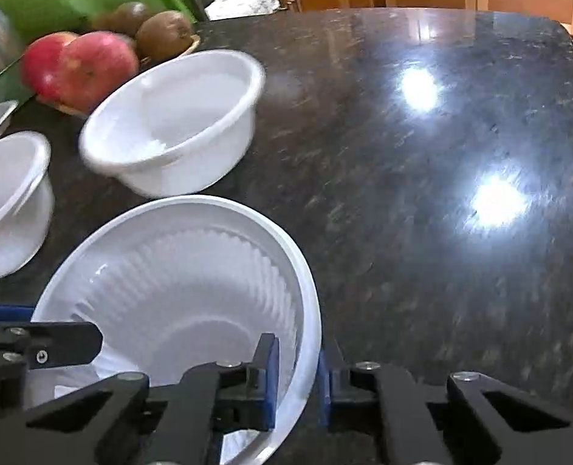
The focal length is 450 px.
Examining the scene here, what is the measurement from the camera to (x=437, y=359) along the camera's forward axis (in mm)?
196

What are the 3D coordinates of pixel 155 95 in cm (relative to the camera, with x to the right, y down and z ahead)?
(-10.1, -10.5, 32.7)

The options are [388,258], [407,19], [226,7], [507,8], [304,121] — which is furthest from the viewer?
[507,8]

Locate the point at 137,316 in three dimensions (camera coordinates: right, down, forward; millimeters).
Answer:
(-66, 37, 190)

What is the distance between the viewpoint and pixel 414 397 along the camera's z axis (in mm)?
78

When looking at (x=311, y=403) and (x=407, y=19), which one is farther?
(x=407, y=19)

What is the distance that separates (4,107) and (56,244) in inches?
11.55

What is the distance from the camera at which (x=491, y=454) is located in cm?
6.0

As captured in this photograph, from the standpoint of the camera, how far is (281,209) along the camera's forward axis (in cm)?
27.8

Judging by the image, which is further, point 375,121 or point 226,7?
point 226,7

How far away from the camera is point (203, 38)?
1.563 feet

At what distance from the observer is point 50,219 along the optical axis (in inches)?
13.08

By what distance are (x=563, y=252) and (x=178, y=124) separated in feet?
0.92

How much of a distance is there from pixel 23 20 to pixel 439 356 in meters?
0.73

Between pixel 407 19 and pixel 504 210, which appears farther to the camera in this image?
pixel 407 19

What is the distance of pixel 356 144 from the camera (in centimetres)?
30.2

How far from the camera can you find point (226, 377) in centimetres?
9.6

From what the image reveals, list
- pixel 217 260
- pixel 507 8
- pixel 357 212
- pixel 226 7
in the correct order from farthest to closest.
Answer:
pixel 507 8
pixel 226 7
pixel 357 212
pixel 217 260

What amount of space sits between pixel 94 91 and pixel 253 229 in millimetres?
289

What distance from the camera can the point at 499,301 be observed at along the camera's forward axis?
0.21m

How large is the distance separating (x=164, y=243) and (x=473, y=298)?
0.489 feet

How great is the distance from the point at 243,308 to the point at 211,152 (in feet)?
0.37

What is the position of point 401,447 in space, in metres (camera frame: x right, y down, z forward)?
(0.017, 0.033, 0.062)
